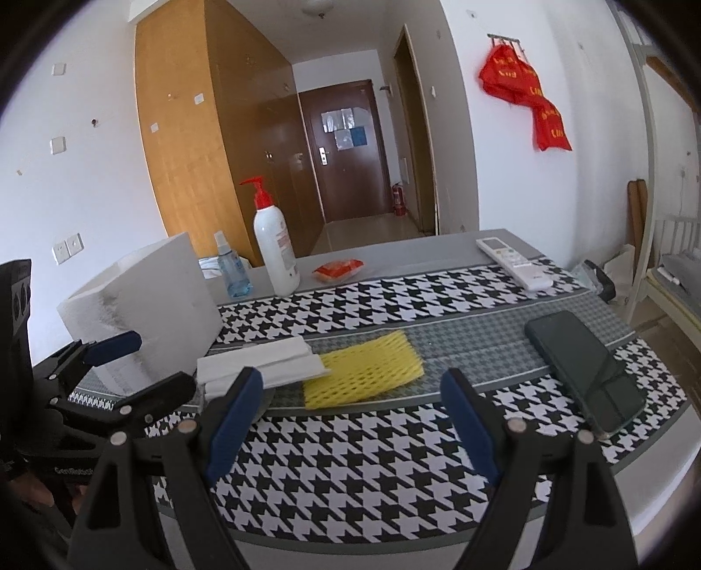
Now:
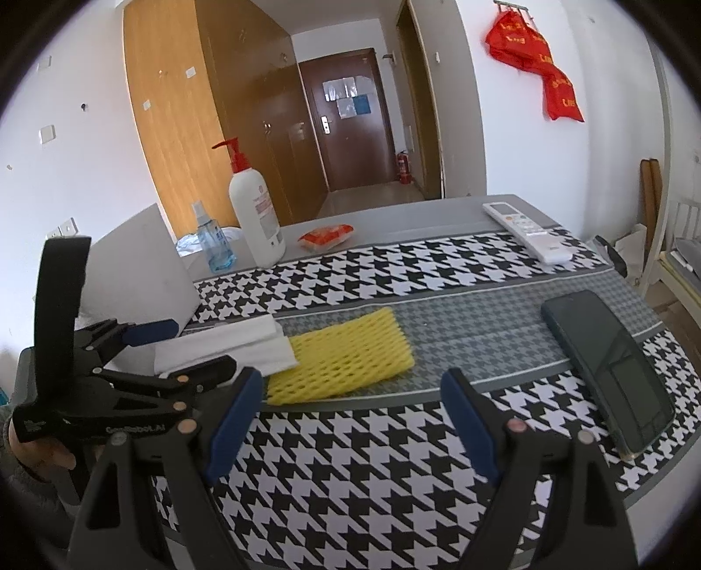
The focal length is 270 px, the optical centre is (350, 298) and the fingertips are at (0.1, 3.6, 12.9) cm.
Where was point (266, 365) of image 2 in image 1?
[302, 376]
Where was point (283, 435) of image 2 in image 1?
[318, 433]
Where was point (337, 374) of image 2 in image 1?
[363, 382]
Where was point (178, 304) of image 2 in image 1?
[207, 326]
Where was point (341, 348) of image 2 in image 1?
[364, 363]
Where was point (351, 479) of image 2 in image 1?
[380, 463]
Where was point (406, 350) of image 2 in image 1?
[417, 363]
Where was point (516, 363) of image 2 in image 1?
[504, 371]
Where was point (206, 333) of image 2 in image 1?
[240, 351]
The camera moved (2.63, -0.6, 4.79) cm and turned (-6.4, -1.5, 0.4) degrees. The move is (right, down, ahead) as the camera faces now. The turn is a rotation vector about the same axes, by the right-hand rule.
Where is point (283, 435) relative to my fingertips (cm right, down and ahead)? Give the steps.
Match in image 1: (318, 433)
Lens distortion: too large to triangulate
Depth by eye: about 16.2 cm
Right of the camera: about -4.6 cm
Down from the camera: about 9.3 cm
Offset = (right, down, depth) - fingertips = (-4.6, 9.3, 16.2) - (0.1, 3.6, 12.9) = (-4.7, 5.7, 3.3) cm
Between the fingers? no
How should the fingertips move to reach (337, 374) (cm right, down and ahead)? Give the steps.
Match in image 1: (363, 382)
Lens distortion: small
Without the rotation = (363, 382) rotated by (6.4, 1.5, -0.4) degrees = (370, 350)
Disparity in x = 370 - 337 = 33 px
Pixels from centre = 370 - 350 = 20 px
Depth = (focal length * move right - pixels from centre * move ahead) / disparity = (270 * 2.63 - 20 * 4.79) / 33 = (710.1 - 95.8) / 33 = 614.3 / 33 = 18.6 cm
Right of the camera: about -0.9 cm
Down from the camera: about 5.4 cm
Offset = (right, down, depth) - fingertips = (-0.9, 5.4, 18.6) - (0.1, 3.6, 12.9) = (-1.0, 1.8, 5.7) cm
Between the fingers? no
